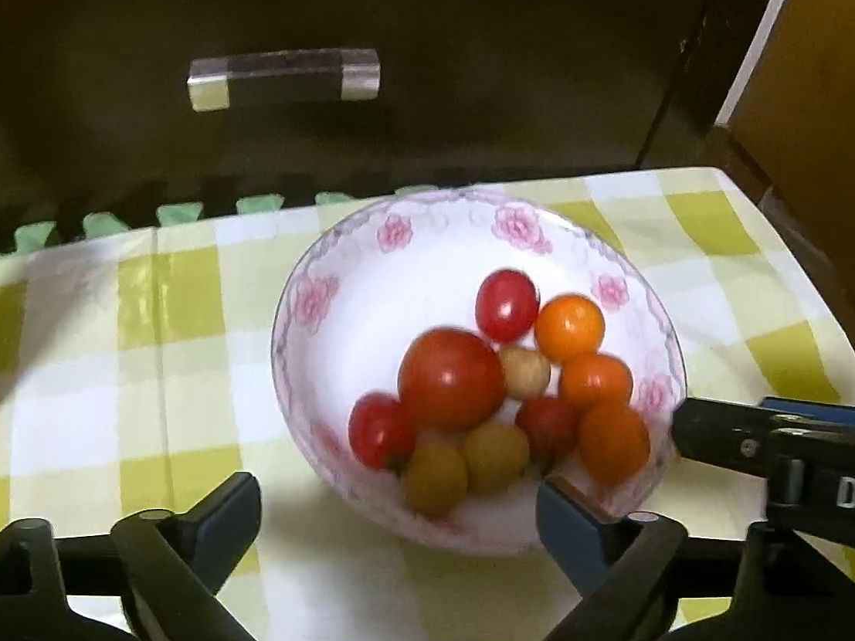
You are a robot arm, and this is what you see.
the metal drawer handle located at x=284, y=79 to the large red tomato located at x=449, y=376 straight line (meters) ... 0.158
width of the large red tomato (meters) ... 0.043
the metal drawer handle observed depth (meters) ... 0.246
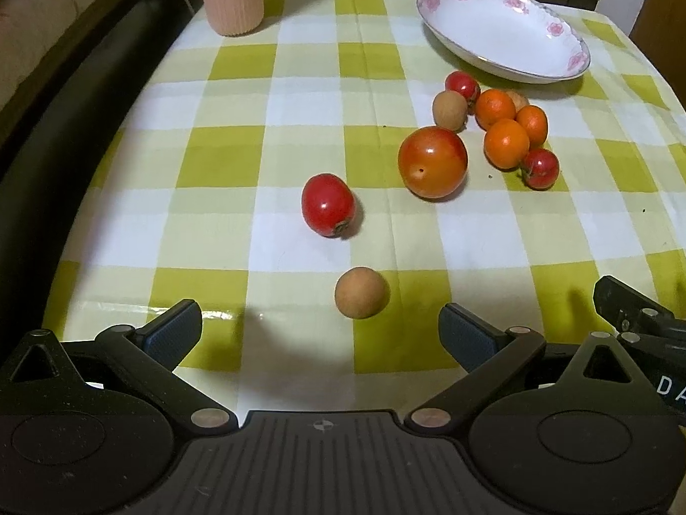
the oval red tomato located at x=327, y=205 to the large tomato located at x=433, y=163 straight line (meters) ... 0.066
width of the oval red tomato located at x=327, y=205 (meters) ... 0.033
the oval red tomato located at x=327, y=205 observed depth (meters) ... 0.200
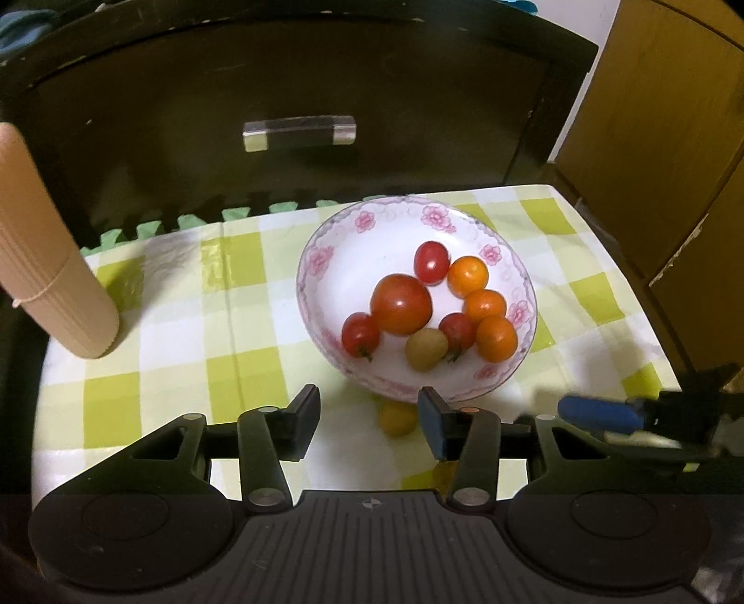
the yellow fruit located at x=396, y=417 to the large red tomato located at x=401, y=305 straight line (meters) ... 0.075
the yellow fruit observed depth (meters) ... 0.218
